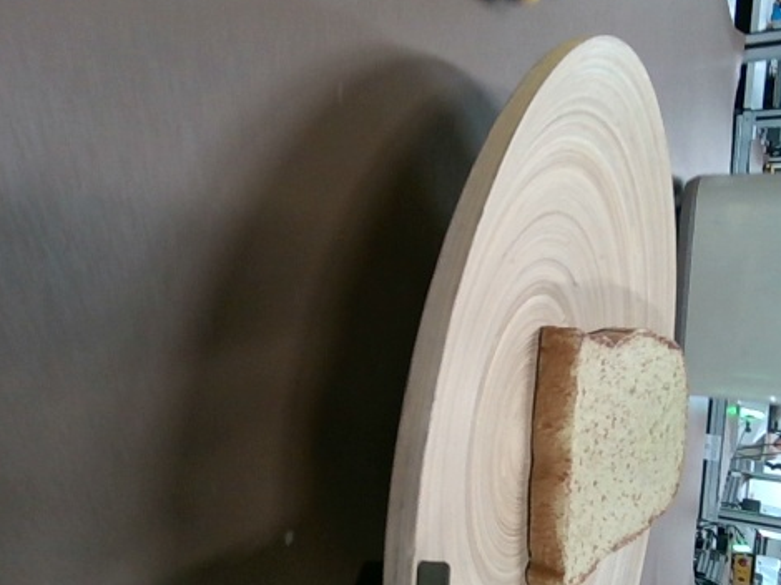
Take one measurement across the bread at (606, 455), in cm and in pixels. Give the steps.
Real span: about 9.7 cm
Endpoints: (601, 560), (613, 329)
Span in the image = sqrt((613 - 601)^2 + (560 - 329)^2) = 231 px
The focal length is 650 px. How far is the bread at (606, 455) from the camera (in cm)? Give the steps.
Distance = focal length * real span / span in the image = 650 * 9.7 / 231 = 27.3 cm
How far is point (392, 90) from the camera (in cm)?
20.1
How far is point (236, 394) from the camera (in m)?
0.154
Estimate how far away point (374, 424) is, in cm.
20.9
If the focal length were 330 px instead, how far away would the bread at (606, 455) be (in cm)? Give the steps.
Distance = focal length * real span / span in the image = 330 * 9.7 / 231 = 13.9 cm
